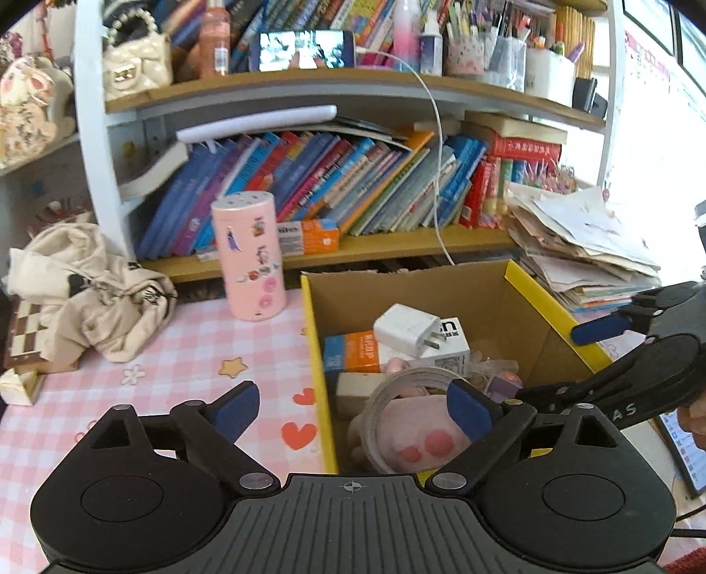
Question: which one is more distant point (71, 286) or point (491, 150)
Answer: Point (491, 150) lies farther out.

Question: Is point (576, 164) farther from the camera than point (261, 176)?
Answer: yes

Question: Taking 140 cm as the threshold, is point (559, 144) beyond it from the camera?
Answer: no

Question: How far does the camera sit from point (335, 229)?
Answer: About 52.0 cm.

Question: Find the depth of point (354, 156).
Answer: Close to 50.6 cm.

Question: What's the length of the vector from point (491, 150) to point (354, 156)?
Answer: The distance is about 29.0 cm.

